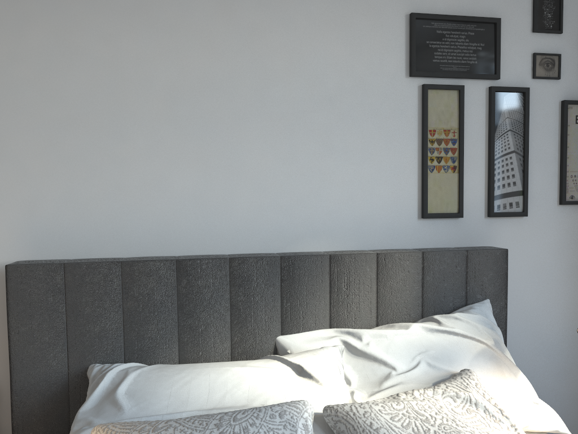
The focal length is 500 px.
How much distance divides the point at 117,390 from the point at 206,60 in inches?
43.4

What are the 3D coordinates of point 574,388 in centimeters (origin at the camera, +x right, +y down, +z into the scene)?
(119, 67, 208)

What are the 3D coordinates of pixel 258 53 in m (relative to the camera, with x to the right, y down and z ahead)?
(-0.11, -0.61, 1.77)

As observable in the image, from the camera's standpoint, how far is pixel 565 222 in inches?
79.9

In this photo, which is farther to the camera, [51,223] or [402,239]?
[402,239]

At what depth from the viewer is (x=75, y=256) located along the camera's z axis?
1.69 metres

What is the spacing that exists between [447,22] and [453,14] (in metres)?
0.05

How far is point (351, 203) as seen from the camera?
1860 millimetres

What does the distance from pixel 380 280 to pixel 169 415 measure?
821 millimetres

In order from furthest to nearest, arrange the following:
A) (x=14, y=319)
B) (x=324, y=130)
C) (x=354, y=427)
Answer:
1. (x=324, y=130)
2. (x=14, y=319)
3. (x=354, y=427)

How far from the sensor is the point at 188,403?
4.42 feet

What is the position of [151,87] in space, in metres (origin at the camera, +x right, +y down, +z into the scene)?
(-0.47, -0.47, 1.71)

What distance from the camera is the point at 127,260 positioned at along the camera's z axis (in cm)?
158

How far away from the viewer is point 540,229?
201cm

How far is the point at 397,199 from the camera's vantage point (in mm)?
1892

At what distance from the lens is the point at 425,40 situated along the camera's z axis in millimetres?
1871

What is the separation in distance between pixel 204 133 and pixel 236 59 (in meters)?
0.28

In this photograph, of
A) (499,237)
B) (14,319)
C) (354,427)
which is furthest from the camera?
(499,237)

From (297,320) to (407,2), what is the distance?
1.23 m

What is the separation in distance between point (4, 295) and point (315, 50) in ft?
4.45

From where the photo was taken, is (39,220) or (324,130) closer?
(39,220)

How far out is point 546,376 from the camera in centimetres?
205

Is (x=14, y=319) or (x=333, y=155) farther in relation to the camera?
(x=333, y=155)
